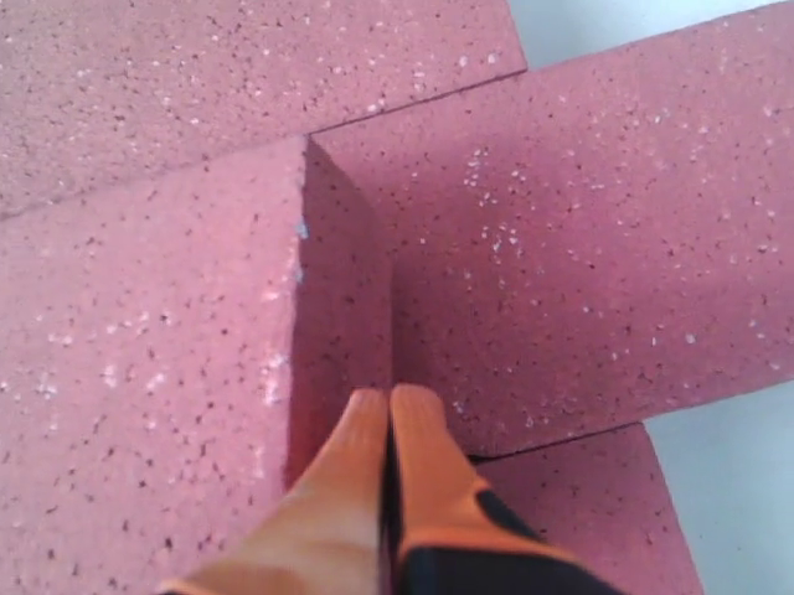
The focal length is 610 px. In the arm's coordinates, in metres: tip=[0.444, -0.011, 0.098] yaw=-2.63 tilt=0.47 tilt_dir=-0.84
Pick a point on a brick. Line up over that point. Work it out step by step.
Brick: pixel (588, 213)
Going straight down, the gripper lands at: (414, 395)
Error right in the picture ≈ 0.056 m
Error up in the picture ≈ 0.059 m
Picture right, in the arm's axes = (cos(yaw), sin(yaw)) = (cos(-2.63), sin(-2.63)) = (-0.872, -0.490)
Picture up, in the arm's axes = (-sin(yaw), cos(yaw)) = (0.490, -0.872)
Move = error right × picture right + error up × picture up = 0.056 × (-0.872, -0.490) + 0.059 × (0.490, -0.872) = (-0.020, -0.079) m
Goal = tip + move = (0.444, -0.011) + (-0.020, -0.079) = (0.424, -0.090) m
Distance to move = √((-0.020)² + (-0.079)²) = 0.081 m
Lined up before moving (within 0.02 m)? 0.081 ≥ 0.02, so no
